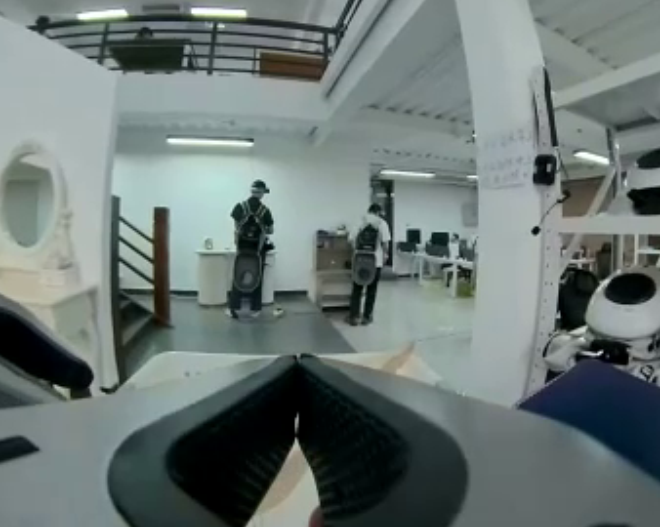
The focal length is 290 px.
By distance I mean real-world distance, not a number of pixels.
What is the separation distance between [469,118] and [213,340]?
13.313 feet

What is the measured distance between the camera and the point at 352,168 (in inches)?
172.18

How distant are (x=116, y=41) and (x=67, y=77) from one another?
6.255 feet

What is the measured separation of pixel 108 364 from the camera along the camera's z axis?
1.495m

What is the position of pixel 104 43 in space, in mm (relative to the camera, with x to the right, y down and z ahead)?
(-2538, -2373, 2146)

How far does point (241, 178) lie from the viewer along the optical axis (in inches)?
153.18

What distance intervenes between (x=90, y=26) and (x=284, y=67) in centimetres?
258.2

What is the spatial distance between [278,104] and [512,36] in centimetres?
254.9

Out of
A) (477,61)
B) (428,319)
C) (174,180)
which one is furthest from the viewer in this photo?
(428,319)

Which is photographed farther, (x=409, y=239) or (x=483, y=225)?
(x=409, y=239)

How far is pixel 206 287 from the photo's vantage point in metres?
3.793

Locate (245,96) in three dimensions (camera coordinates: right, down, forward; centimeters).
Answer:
(-90.0, -176.8, 271.9)

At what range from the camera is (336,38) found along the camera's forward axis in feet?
9.444

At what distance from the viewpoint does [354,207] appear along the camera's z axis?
14.719 feet

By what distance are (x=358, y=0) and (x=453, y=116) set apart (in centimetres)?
190.2

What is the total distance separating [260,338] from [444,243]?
14.342 ft

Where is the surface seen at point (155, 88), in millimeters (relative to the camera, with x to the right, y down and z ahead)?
(-1861, -1806, 2435)

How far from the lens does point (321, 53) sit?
9.571ft

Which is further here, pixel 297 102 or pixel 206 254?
pixel 206 254

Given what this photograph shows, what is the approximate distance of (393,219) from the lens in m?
5.746

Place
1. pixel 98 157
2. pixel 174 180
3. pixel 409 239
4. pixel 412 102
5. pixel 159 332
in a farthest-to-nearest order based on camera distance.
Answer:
pixel 409 239
pixel 174 180
pixel 412 102
pixel 159 332
pixel 98 157

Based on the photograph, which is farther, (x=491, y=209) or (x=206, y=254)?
(x=206, y=254)

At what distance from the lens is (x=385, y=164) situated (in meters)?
4.958
